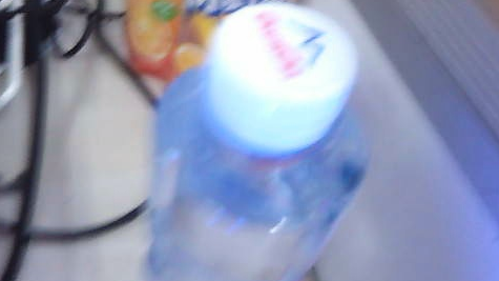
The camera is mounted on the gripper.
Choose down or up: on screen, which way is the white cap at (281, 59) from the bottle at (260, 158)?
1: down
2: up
2

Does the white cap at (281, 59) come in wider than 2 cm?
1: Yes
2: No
1

